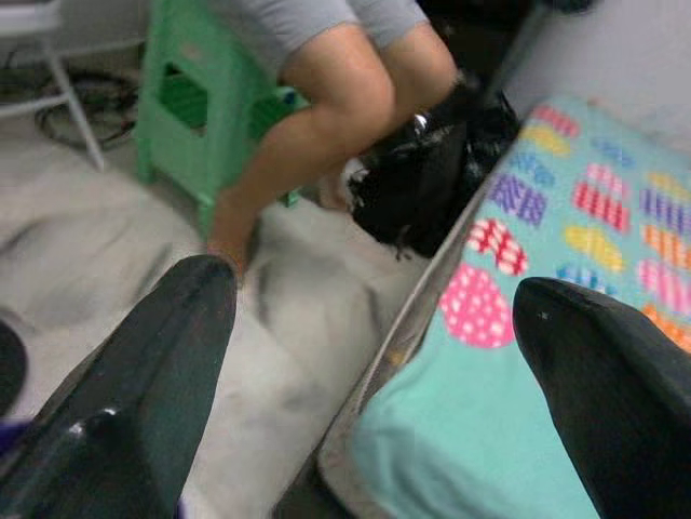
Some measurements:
[INFO] depth to point column 365, row 210 (millimetres): 1205
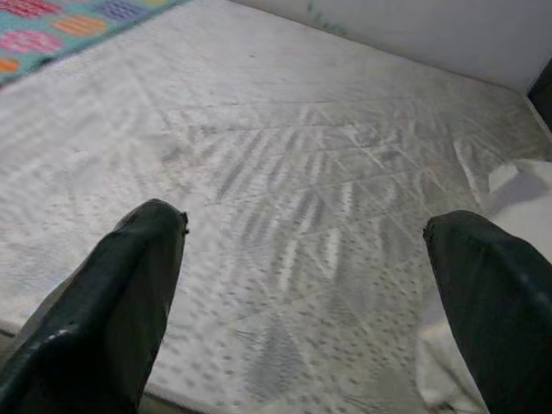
[INFO] depth to point column 334, row 378 (millimetres): 419
